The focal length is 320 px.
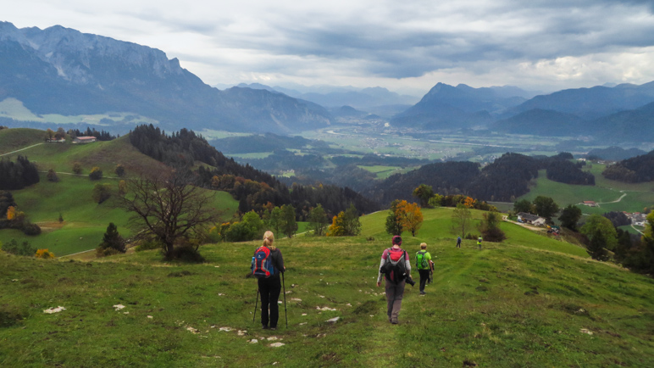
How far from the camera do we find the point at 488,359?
9.23 m

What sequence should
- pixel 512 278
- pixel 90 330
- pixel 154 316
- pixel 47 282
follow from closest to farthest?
pixel 90 330, pixel 154 316, pixel 47 282, pixel 512 278

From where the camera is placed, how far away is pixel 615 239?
7588cm

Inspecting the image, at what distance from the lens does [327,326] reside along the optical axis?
13.1 m

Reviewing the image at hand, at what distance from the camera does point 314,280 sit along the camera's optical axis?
2361 cm

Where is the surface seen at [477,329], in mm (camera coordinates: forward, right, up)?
(11898, 5671, -5479)

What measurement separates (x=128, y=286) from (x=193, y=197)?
46.9ft

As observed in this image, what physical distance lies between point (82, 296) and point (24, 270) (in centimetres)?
796

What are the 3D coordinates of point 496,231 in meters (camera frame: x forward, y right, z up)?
(60.84, 32.76, -9.23)

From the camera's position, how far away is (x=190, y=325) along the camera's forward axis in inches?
517

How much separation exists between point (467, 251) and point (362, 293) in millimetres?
16876

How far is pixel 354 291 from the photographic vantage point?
2202cm

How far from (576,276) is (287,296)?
24.3m

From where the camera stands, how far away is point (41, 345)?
349 inches

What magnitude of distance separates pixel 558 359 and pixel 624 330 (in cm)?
739

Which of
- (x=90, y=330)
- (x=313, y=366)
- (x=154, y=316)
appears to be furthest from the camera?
(x=154, y=316)

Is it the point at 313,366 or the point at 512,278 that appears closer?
the point at 313,366

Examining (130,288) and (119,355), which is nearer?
(119,355)

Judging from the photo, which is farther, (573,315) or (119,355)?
(573,315)

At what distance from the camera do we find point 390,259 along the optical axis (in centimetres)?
1281

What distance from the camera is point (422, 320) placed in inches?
518

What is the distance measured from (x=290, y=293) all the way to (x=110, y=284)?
9917mm

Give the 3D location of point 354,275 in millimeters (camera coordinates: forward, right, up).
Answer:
(26938, 2351, -7776)
